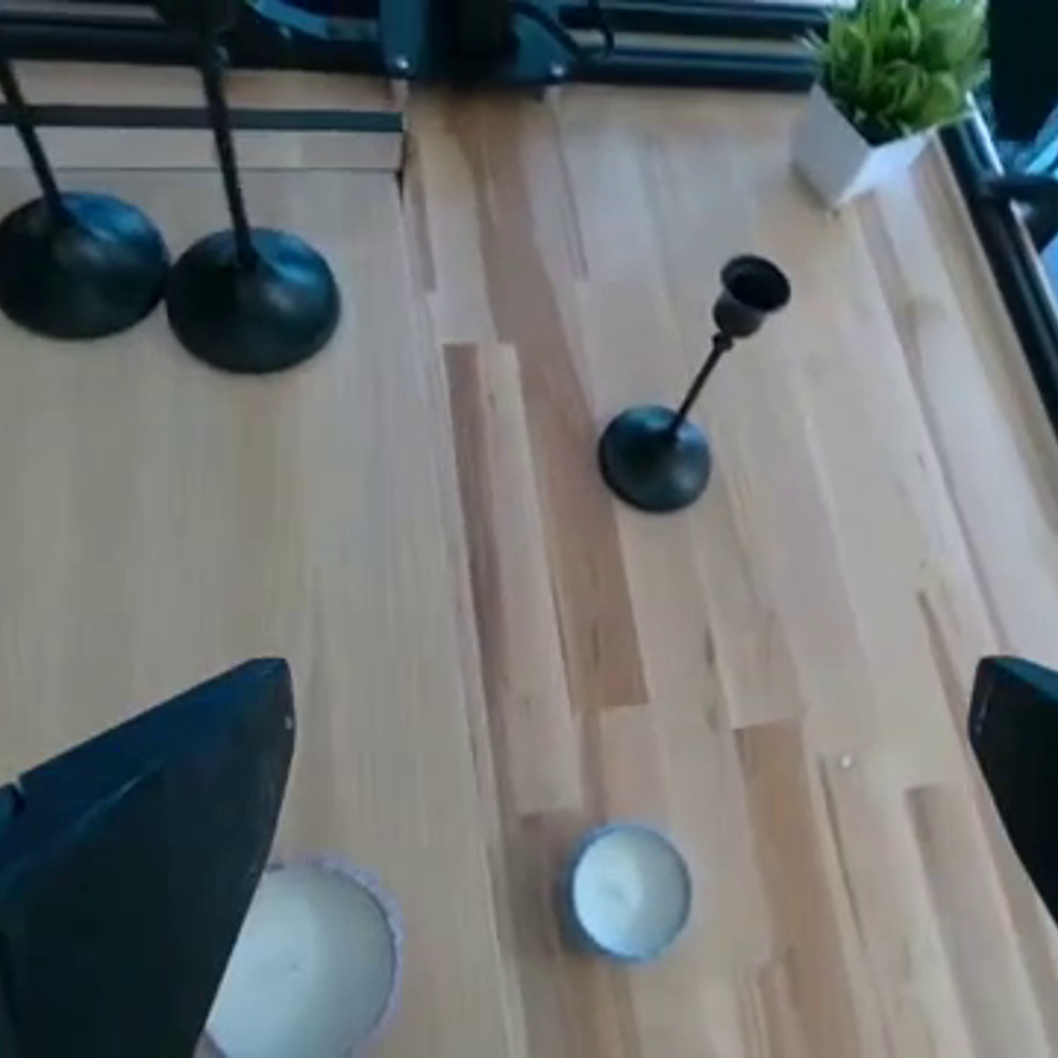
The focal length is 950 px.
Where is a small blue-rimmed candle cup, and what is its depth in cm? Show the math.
Position in the image: (624, 880)
Endpoints: (606, 956), (649, 828)
Size in the image = √((649 − 606)² + (956 − 828)²) = 135 px
True size ≈ 6.1 cm
Distance = focal length × true size / size in the image = 950 × 6.1 / 135 = 42.9 cm
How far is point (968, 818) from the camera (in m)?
0.527
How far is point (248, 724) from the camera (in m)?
0.092
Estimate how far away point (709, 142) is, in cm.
69.3
